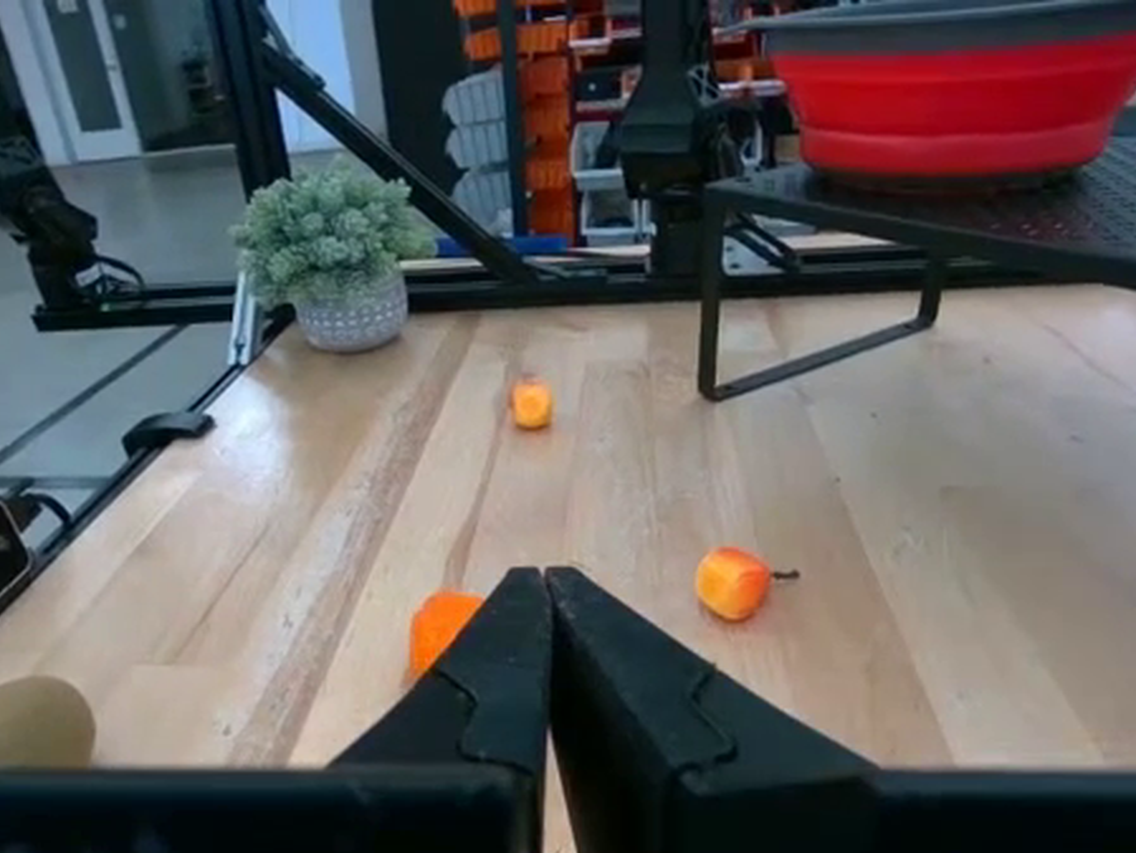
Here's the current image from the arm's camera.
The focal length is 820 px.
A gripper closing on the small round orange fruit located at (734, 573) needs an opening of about 0.028 m.
